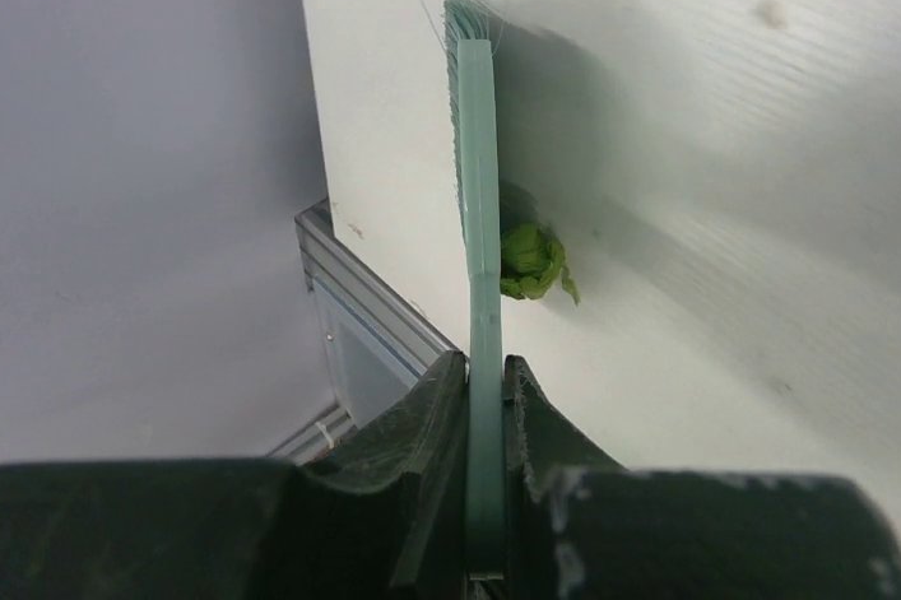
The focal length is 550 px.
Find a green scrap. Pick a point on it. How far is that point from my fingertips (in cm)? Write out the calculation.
Where the fingertips would meet: at (487, 364), depth ~ 14.9 cm
Green scrap: at (534, 252), depth ~ 23.5 cm
Forward = object depth - fingertip depth = 23.5 - 14.9 = 8.6 cm
Right of the fingertips ~ 1.7 cm
Down from the fingertips ~ -3.7 cm
Distance = sqrt(forward**2 + right**2 + down**2) = sqrt(8.6**2 + 1.7**2 + (-3.7)**2) = 9.5 cm
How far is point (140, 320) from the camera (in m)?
0.376
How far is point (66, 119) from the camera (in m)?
0.273
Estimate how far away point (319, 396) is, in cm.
58.7
